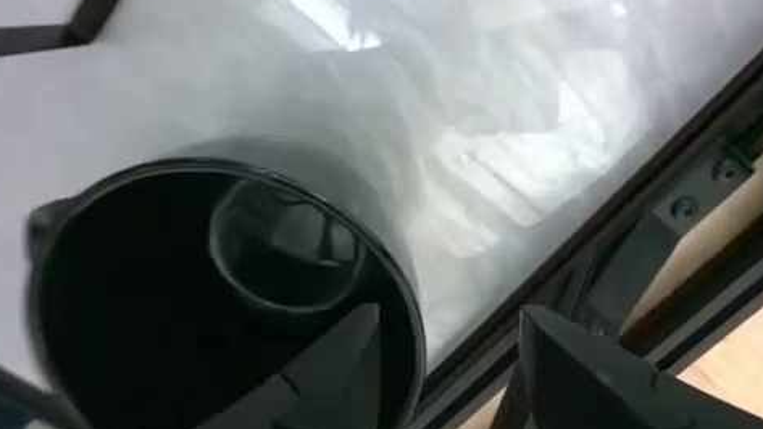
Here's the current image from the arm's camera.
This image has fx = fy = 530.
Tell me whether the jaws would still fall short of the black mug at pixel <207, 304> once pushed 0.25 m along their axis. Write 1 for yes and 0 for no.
0
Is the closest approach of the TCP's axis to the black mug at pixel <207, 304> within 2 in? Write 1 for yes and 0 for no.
0
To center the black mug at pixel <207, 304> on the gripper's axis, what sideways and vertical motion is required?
left: 0.098 m, down: 0.047 m
